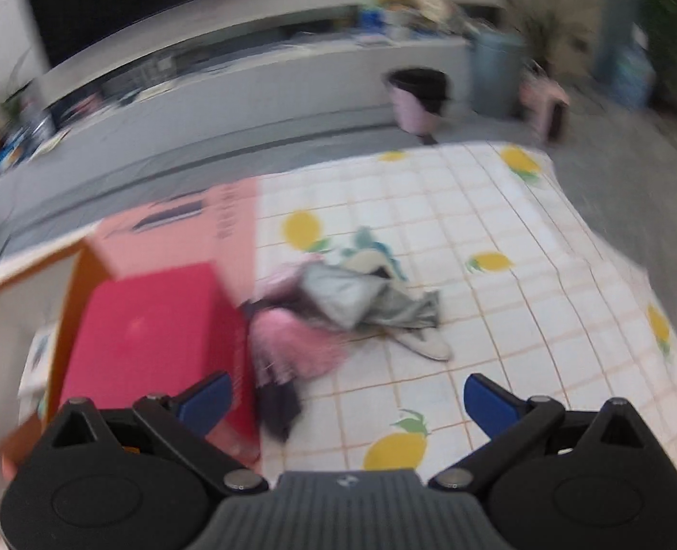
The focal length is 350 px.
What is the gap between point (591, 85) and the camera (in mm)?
1692

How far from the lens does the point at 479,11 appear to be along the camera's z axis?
1.420 m

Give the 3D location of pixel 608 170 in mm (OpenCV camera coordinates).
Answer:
(1104, -446, 1124)

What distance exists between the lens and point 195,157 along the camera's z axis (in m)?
1.479

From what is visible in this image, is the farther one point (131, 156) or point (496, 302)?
point (131, 156)

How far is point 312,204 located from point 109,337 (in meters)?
0.305

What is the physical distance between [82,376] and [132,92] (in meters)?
1.815

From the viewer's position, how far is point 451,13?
1383mm

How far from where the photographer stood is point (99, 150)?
1.472 meters

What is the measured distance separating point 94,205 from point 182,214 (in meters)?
1.344

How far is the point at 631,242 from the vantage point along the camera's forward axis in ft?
2.841

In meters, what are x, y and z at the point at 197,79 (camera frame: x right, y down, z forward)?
(-0.648, -0.898, 1.379)

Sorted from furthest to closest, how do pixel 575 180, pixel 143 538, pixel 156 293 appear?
pixel 575 180
pixel 156 293
pixel 143 538

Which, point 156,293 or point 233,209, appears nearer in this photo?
point 156,293

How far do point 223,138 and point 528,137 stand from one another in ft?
4.525

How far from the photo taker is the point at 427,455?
24.9 cm

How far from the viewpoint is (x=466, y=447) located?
0.815ft
